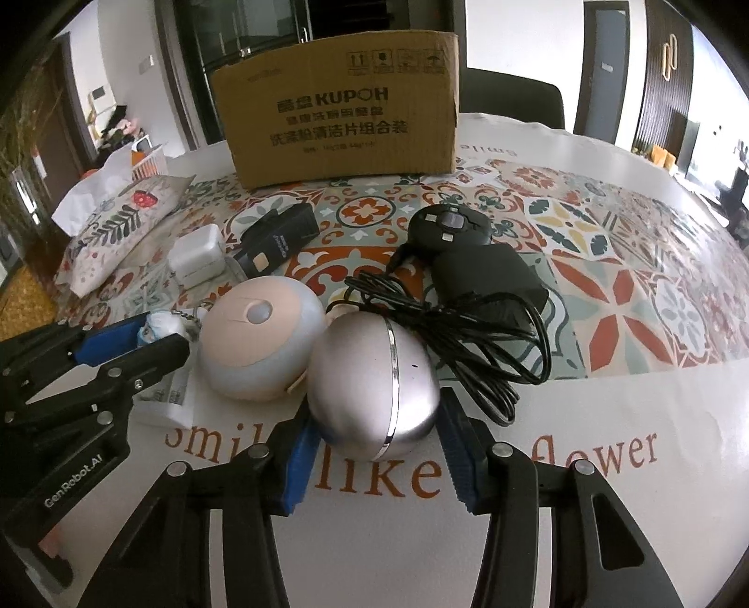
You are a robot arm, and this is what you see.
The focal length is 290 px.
If a depth map placed the white charger cube at x=196, y=256 at the distance where the silver egg at x=373, y=387 really is, would the mapped distance for the white charger cube at x=196, y=256 be too high or too low? -> too low
Which side of the silver egg at x=373, y=387, left or right in the image, would need padding to protect it from a sideways knock against the white charger cube at x=196, y=256? -> left
Is it wrong to say the white charger cube at x=196, y=256 isn't to the left of the silver egg at x=373, y=387? -> yes
Of the white charger cube at x=196, y=256 and the silver egg at x=373, y=387, is the white charger cube at x=196, y=256 the one that isn't nearer the camera? -> yes
